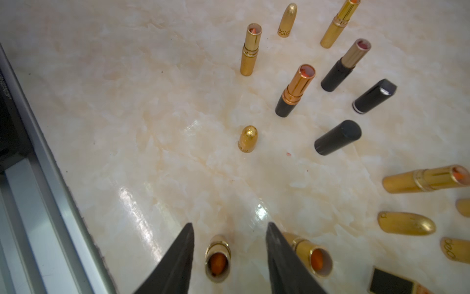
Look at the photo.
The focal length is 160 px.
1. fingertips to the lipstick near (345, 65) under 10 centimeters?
No
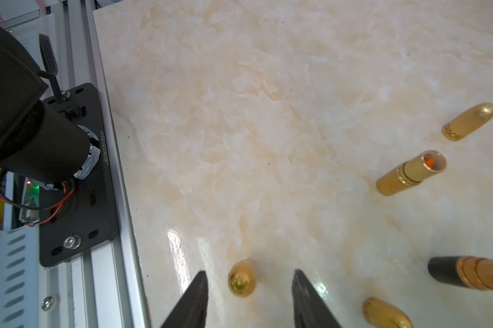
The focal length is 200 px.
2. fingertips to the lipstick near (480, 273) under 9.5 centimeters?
No
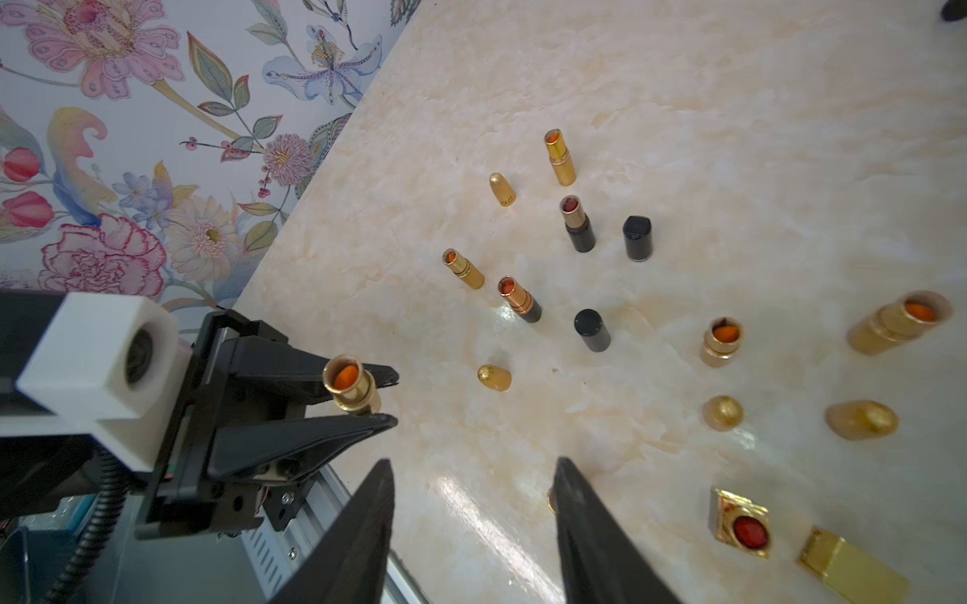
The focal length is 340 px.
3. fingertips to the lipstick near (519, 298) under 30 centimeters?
Yes
